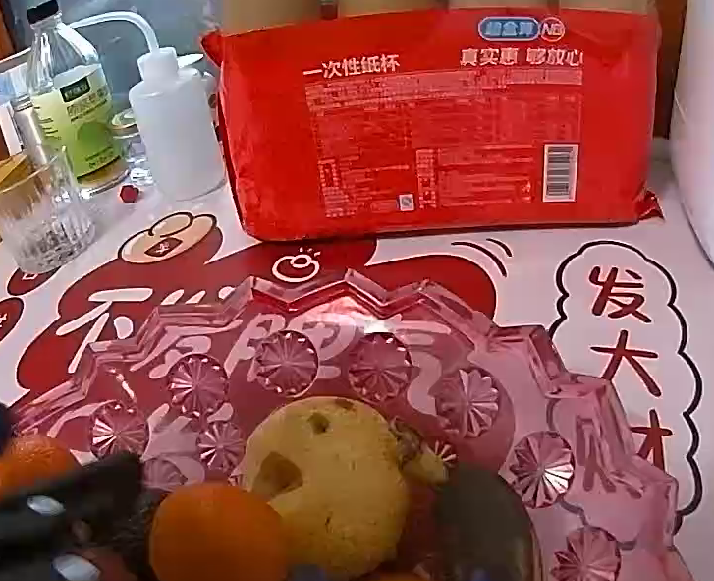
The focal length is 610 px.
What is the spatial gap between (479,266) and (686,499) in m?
0.20

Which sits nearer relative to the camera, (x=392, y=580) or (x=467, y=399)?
(x=392, y=580)

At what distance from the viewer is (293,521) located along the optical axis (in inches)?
7.51

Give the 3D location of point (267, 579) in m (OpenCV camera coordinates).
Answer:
(-0.028, 0.085, 0.164)

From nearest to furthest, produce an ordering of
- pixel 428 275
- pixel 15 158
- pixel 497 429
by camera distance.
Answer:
pixel 497 429 < pixel 428 275 < pixel 15 158

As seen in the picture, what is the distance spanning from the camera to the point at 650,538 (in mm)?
163

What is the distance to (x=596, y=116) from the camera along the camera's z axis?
0.35 metres

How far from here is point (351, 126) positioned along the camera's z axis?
0.36 metres

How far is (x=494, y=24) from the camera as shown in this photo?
32.1 cm

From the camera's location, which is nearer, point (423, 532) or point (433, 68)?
point (423, 532)

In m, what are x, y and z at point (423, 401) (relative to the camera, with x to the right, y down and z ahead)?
(0.028, 0.047, 0.250)

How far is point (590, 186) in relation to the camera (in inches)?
14.87

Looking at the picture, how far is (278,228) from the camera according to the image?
16.03 inches

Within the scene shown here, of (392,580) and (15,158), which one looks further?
(15,158)

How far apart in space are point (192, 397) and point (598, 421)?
0.577 feet

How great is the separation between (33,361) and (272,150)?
21.2 centimetres

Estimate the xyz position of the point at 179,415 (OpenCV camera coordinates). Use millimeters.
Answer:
(-82, 55, 263)

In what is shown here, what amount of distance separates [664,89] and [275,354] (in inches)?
15.25

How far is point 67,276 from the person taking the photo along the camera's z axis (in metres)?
0.44

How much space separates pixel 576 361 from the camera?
308 millimetres

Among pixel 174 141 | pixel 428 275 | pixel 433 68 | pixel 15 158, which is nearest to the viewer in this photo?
pixel 433 68

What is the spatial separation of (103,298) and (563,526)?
34.8 cm

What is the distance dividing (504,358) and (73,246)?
377 millimetres
